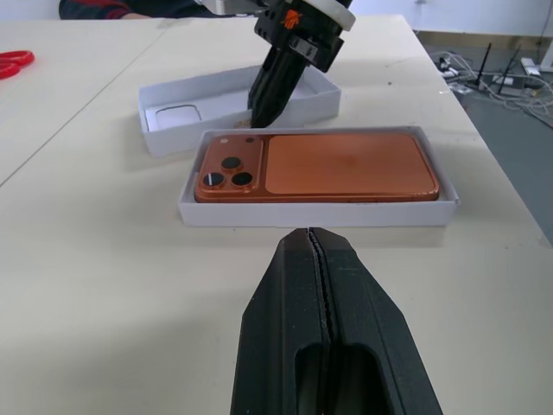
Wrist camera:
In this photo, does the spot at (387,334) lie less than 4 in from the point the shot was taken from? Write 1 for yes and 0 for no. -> 1
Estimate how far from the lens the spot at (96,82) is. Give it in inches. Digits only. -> 16.4
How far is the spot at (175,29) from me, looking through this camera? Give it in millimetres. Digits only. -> 567
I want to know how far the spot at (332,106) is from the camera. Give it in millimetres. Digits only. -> 319
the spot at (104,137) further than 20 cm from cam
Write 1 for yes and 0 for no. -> 1
